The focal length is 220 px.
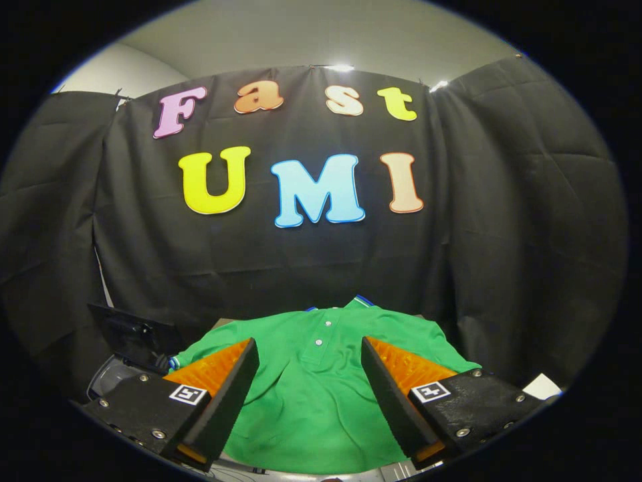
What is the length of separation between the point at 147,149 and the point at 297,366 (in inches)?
44.21

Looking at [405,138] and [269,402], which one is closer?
[269,402]

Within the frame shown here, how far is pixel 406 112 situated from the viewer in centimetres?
84.6

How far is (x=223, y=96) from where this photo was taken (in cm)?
74.3

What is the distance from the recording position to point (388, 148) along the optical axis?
33.27 inches

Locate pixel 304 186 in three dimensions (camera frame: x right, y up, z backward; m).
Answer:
(-0.063, 0.247, -0.840)

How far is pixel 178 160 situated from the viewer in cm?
74.9

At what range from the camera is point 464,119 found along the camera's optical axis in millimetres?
691

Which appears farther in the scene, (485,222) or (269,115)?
(269,115)

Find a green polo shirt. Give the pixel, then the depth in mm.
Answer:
[314, 388], 178 mm

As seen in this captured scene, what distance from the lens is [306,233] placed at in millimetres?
859

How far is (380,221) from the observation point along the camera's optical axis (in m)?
0.859

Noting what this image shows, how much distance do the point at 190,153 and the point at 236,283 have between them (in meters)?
0.682

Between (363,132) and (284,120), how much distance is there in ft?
1.129

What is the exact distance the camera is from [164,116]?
69.0cm

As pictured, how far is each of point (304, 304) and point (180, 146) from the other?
38.35 inches

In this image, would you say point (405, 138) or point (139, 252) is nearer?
point (139, 252)

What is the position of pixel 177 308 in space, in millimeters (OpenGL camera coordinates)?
(-635, -339, -777)

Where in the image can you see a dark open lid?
[130,331]
